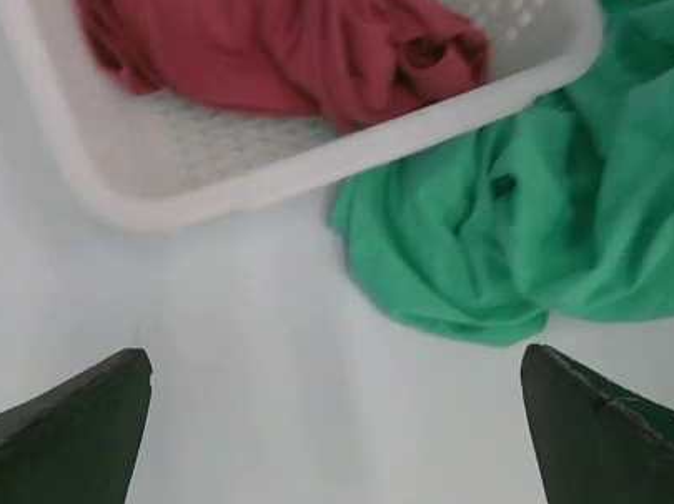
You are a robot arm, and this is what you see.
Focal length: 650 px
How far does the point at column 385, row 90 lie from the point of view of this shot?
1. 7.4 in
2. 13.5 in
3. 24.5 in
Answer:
2
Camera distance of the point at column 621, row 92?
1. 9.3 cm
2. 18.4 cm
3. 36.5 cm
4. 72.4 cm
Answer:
3
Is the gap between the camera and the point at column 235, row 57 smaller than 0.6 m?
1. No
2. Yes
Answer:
2
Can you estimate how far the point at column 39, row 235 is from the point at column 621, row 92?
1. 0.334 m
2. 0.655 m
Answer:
1
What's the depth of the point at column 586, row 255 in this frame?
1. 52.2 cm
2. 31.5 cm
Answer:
2
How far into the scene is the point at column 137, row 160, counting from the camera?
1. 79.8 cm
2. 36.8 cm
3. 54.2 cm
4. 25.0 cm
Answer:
2
